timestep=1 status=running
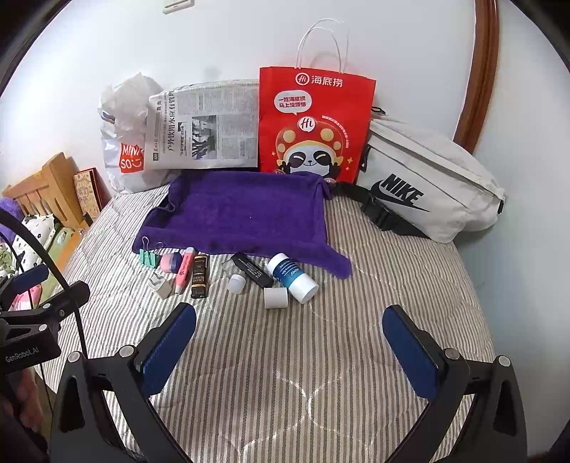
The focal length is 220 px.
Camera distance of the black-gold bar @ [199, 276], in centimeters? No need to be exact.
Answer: 31 cm
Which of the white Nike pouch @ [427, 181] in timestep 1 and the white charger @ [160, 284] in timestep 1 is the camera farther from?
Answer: the white Nike pouch
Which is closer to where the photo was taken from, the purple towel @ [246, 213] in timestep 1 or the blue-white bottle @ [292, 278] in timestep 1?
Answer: the blue-white bottle
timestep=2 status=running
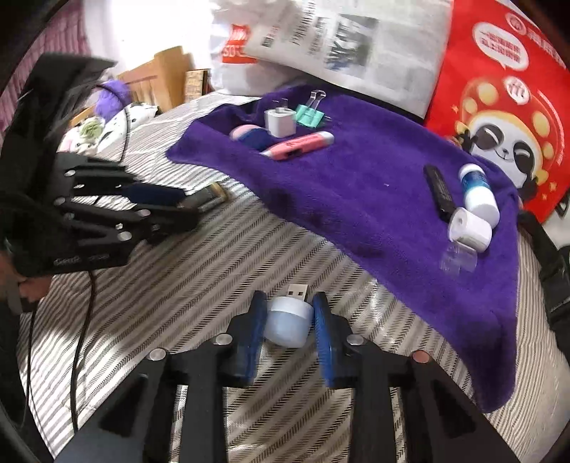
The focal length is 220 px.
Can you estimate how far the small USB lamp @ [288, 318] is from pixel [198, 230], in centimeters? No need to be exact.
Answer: 10 cm
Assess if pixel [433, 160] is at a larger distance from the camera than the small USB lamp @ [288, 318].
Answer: yes
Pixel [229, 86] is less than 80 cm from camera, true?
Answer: yes
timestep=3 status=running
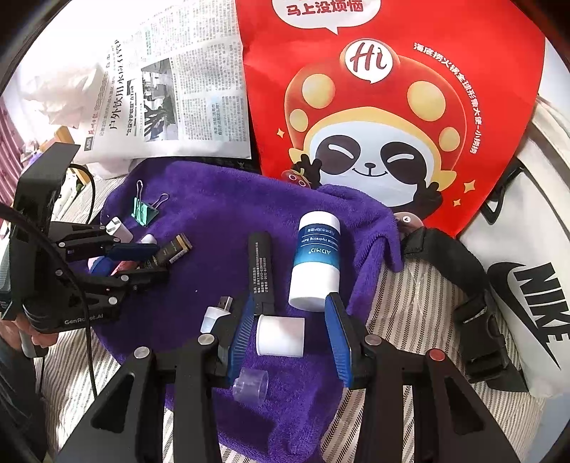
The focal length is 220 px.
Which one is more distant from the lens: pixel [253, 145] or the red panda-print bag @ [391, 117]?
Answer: pixel [253, 145]
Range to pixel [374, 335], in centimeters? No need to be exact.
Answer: 8 cm
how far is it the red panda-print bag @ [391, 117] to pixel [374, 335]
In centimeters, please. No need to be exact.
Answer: 14 cm
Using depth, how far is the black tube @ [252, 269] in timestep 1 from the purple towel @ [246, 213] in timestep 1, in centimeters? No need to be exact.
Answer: 14 cm
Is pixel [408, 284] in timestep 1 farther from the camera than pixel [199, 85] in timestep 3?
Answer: yes
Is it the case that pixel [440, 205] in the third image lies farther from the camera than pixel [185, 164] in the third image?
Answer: no
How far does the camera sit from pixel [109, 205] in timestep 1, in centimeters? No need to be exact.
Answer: 44 cm
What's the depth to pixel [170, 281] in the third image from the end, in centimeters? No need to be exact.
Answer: 31 cm
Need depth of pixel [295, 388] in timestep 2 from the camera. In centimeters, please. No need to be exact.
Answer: 10 cm
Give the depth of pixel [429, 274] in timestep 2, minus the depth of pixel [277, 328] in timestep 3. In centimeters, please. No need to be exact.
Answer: -3 cm
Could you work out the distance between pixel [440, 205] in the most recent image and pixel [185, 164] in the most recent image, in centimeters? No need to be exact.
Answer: 28 cm
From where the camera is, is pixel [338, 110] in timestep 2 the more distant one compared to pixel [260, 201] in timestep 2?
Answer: yes
